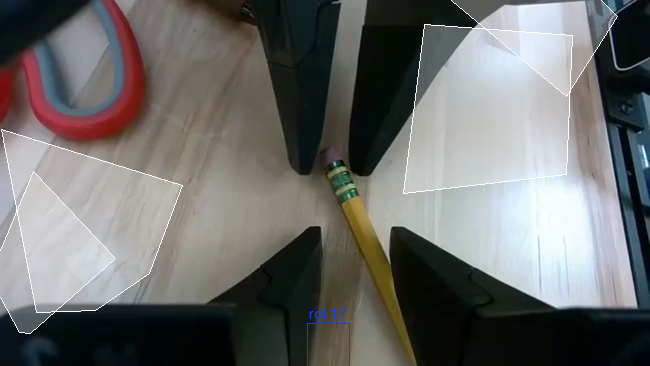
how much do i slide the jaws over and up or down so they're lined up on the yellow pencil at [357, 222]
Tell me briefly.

Move 0.000 metres to the right and 0.004 metres up.

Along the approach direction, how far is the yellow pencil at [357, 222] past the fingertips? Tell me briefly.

Estimated 0.007 metres.

